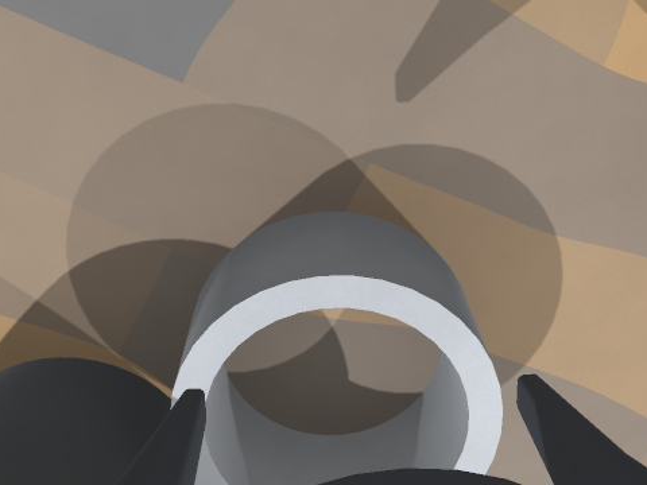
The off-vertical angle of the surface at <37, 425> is 4°.
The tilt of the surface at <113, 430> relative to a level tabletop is 86°.
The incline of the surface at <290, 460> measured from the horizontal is 90°.
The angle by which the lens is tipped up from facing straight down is 23°.
